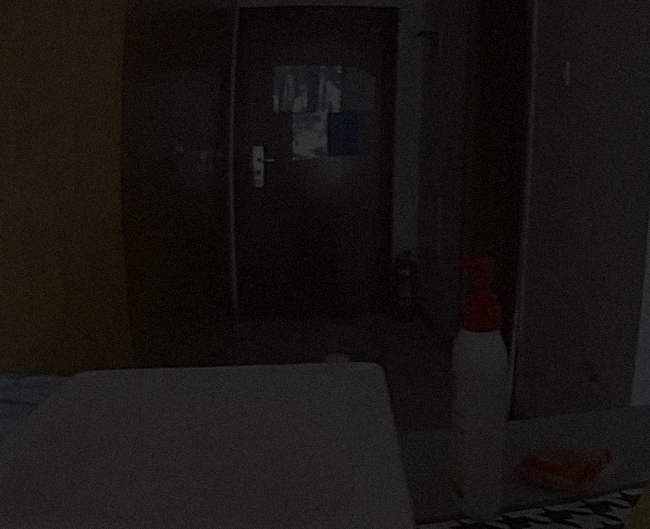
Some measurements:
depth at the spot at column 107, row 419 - 1.0 ft
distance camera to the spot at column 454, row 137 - 10.1 ft
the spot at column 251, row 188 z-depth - 12.8 ft
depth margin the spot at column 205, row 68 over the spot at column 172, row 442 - 7.7 ft
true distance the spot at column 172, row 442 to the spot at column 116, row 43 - 4.1 ft
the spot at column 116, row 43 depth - 4.3 ft
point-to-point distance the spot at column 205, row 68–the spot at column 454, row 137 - 4.3 ft
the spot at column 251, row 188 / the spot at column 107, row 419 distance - 12.0 ft
